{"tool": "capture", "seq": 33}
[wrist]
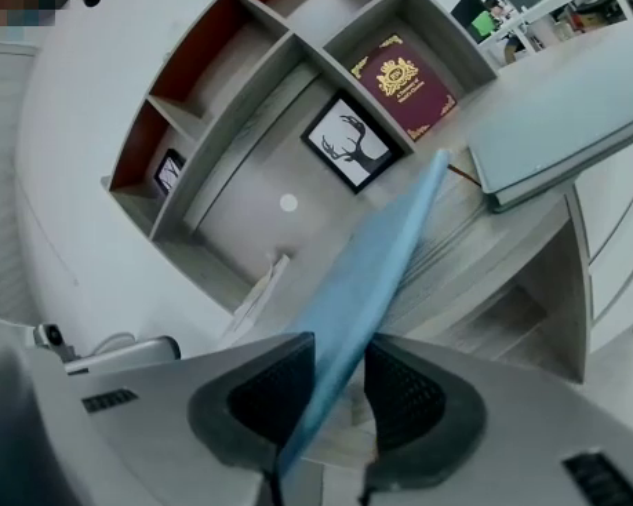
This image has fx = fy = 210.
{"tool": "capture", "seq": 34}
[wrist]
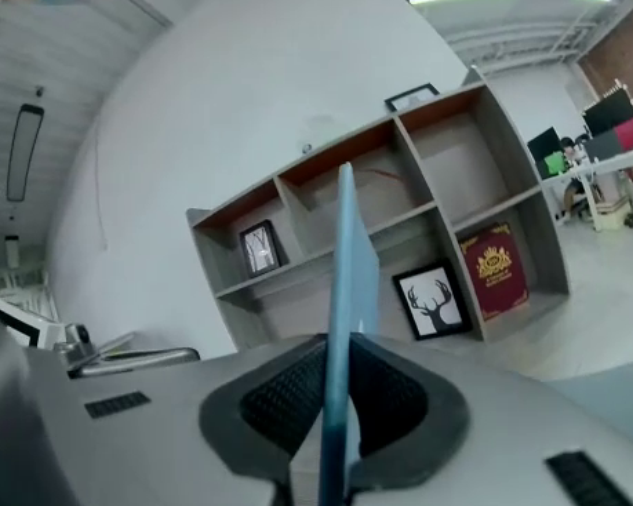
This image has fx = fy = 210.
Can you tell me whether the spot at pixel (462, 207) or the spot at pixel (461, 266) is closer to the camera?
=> the spot at pixel (461, 266)
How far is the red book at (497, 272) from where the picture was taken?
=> 41.3 cm
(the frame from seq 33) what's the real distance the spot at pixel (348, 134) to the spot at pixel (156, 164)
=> 59.6 cm
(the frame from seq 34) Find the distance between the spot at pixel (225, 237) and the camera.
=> 68.3 cm
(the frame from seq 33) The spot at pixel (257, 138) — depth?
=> 48.1 cm
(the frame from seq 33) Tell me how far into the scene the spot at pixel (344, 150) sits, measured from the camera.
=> 45.4 cm
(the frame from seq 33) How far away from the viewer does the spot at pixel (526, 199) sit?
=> 7.8 cm
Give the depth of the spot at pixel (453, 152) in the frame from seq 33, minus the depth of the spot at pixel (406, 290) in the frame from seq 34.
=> -31.9 cm
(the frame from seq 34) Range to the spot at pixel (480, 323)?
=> 36.8 cm
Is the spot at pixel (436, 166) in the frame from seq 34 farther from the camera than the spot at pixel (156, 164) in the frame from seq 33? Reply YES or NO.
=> NO
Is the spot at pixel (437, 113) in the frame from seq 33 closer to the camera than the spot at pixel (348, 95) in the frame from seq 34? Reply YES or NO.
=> YES
